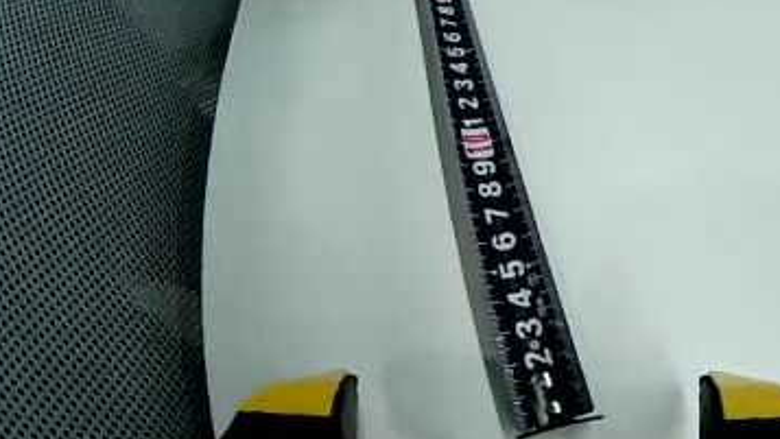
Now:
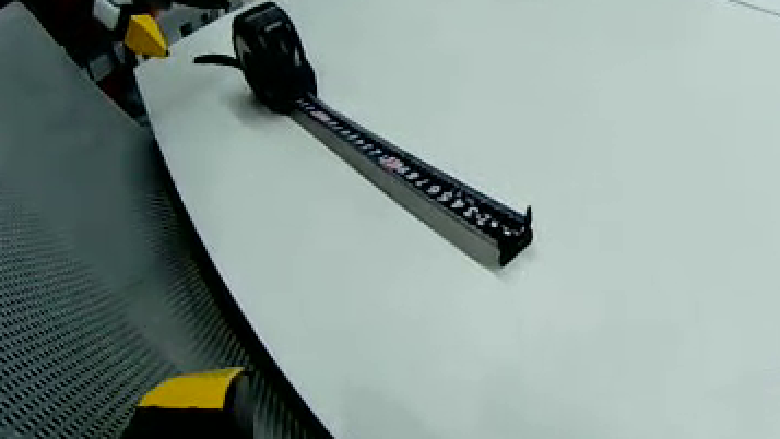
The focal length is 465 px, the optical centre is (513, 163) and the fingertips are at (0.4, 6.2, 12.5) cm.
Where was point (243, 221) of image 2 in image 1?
[275, 100]
